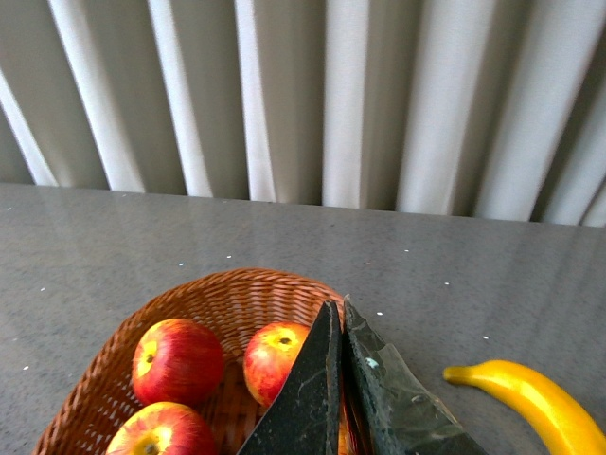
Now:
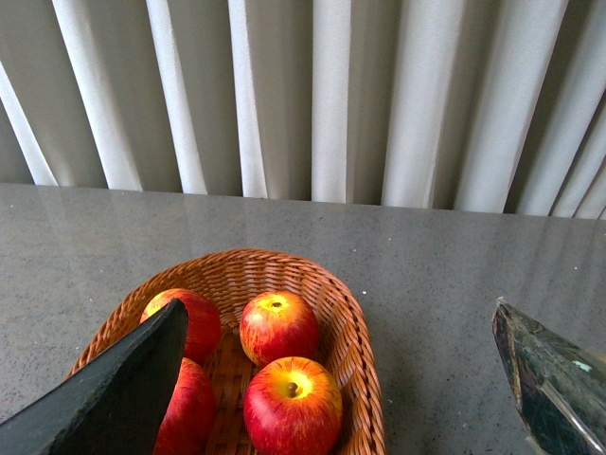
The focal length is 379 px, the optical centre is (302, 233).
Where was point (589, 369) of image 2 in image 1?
on the gripper
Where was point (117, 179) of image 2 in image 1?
[119, 180]
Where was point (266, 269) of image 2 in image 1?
[273, 291]
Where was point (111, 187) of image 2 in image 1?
[112, 188]
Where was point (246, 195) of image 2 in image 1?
[253, 199]
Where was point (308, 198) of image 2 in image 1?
[318, 202]
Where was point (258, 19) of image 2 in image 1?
[267, 11]
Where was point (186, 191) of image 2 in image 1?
[190, 194]
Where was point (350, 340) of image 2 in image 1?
hidden
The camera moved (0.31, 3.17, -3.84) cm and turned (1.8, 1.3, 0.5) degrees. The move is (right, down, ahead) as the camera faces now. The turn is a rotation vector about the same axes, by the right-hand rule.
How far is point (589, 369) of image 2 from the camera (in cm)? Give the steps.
Same point in image 1: it moves with the camera, so can't triangulate
Depth by eye ≈ 7.2 cm
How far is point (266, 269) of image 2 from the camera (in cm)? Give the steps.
Same point in image 1: (273, 291)
Lens distortion: small
Corrected for the turn = (273, 291) rotated by (-1.8, -1.3, -0.5) degrees = (265, 304)
Shift in y = 304 − 269 = 35 px
Pixels from centre = 304 − 233 = 71 px
Depth = (focal length × move down − pixels from centre × move ahead) / shift = (379 × 3.17 − 71 × (-3.84)) / 35 = (1201.43 − (-272.64)) / 35 = 1474.07 / 35 = 42.1 cm
